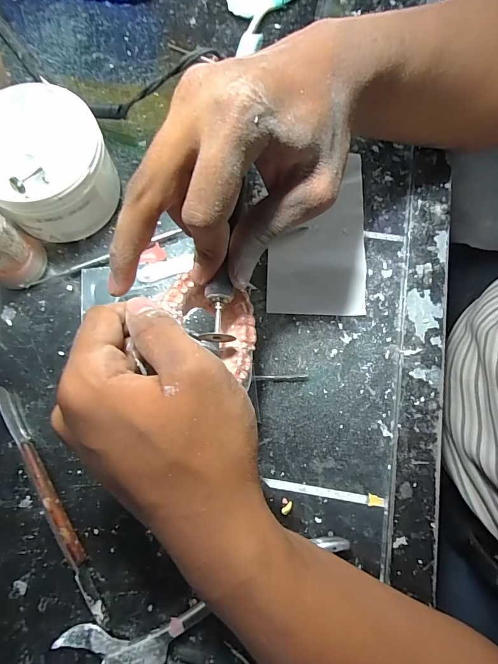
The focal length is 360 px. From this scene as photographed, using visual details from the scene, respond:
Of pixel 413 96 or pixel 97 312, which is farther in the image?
pixel 413 96

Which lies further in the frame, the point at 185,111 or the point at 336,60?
the point at 336,60

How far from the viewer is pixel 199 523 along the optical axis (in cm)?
14.0

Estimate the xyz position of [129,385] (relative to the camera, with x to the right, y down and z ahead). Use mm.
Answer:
(-49, 22, 141)

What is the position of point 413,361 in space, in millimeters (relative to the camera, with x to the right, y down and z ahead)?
(122, 23, 276)

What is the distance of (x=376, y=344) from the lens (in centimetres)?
27.7

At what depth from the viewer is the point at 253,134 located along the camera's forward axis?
0.503 feet

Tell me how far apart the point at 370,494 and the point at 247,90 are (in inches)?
9.80

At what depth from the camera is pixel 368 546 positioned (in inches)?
9.63

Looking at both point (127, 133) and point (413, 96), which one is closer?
point (413, 96)

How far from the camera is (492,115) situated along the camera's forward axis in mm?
271

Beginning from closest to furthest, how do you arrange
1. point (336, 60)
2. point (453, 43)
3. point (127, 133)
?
point (336, 60)
point (453, 43)
point (127, 133)

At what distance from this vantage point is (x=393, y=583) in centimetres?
24.0

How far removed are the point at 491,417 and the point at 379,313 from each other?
13.2cm

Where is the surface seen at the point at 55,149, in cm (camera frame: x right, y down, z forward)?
(-15.1, -14.1, 26.9)

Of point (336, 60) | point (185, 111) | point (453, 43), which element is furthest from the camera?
point (453, 43)

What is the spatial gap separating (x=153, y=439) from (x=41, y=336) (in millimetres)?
183

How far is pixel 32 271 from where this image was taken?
0.264 meters

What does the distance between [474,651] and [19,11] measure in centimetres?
60.1

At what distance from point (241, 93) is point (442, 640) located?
0.270 m

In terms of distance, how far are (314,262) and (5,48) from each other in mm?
350

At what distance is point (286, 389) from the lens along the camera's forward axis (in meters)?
0.265

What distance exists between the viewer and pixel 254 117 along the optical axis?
0.150 meters
